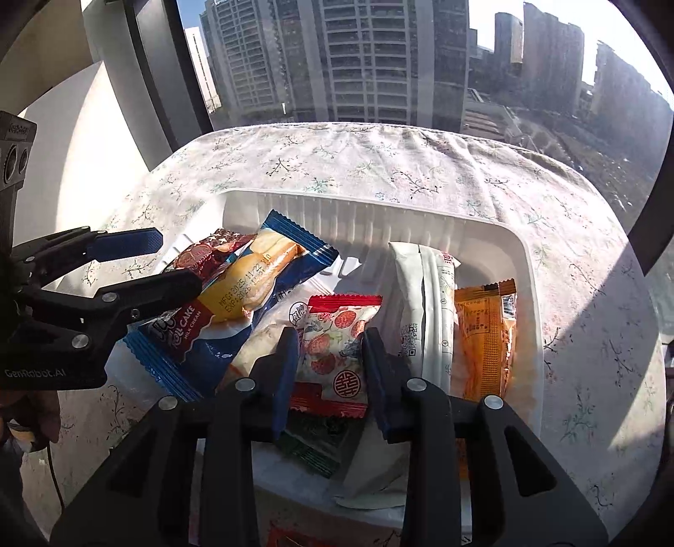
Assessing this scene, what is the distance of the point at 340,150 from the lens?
32.9cm

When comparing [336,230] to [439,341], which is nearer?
[439,341]

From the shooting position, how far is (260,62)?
36.1cm

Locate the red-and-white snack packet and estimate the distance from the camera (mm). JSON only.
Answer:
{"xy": [337, 348], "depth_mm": 124}

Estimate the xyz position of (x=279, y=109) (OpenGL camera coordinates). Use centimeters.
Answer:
(-9.4, 34.6, -44.5)

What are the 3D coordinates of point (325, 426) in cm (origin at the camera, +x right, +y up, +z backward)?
(0.0, -7.9, -12.4)

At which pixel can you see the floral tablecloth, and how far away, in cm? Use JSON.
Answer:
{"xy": [379, 159], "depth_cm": 30.9}

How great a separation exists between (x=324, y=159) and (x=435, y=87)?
241mm

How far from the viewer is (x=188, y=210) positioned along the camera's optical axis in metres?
0.284

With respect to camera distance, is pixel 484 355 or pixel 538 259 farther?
pixel 538 259

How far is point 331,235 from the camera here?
218 millimetres

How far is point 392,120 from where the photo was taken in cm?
39.5

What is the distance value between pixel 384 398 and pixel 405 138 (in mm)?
382

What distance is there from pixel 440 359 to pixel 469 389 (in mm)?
32

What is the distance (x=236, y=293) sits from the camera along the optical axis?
0.440 ft

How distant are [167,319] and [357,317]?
0.331 ft

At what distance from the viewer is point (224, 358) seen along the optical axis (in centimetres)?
12.3

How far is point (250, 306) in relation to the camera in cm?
13.6

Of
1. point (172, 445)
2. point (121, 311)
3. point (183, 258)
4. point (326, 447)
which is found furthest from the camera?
point (183, 258)
